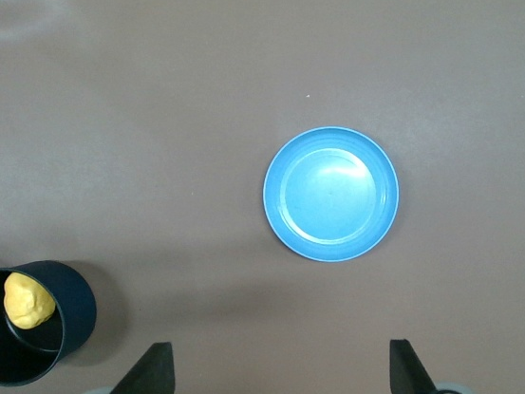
Input: Give me the width of the potato, please. Answer in m. Number only.
Output: 0.080
Input: For this image, determine the depth of the pot. Answer in m. Number only.
Output: 0.564
Input: Guess how far the plate is from the lens. Answer in m. Number only.
Output: 0.549
